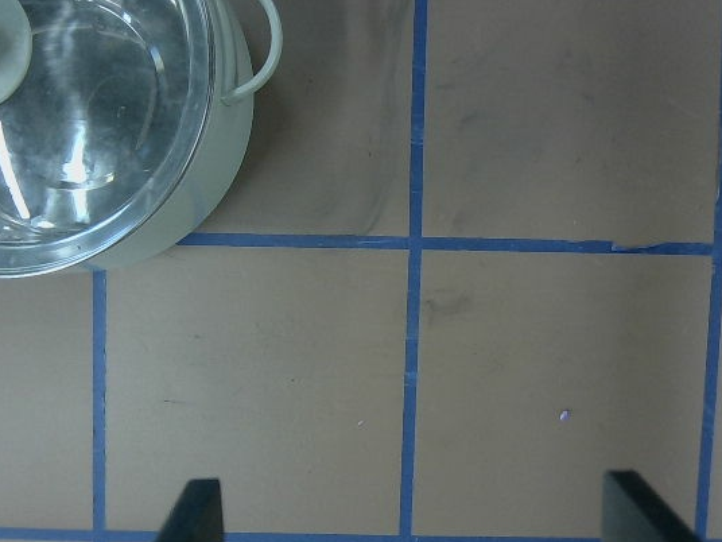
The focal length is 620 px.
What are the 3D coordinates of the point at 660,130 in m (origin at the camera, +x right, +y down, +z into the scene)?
(0.231, -0.108, 0.473)

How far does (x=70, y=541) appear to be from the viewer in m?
0.51

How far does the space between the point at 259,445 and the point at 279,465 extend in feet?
0.07

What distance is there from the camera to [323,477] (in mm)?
500

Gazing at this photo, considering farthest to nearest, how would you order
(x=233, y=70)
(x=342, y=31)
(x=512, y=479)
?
(x=512, y=479) > (x=342, y=31) > (x=233, y=70)

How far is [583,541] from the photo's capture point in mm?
505

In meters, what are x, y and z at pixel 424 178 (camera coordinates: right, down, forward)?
(0.049, -0.071, 0.477)

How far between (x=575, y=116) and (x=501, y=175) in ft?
0.24

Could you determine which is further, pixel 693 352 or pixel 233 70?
pixel 693 352

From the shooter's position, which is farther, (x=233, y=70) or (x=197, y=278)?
(x=197, y=278)

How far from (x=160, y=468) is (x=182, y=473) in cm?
1.8

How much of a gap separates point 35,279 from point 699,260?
0.52 meters

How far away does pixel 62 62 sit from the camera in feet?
1.27

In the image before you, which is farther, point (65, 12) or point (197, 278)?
point (197, 278)

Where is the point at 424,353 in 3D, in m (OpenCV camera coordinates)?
(0.050, 0.065, 0.491)

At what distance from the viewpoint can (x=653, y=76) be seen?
1.540 ft

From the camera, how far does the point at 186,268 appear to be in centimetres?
48.4

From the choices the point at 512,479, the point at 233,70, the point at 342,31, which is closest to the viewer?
the point at 233,70

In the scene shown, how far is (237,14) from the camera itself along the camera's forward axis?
46.2cm

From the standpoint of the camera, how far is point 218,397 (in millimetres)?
494

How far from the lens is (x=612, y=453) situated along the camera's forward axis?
1.634 ft

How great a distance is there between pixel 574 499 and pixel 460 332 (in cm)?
16.4

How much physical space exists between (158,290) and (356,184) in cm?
17.4
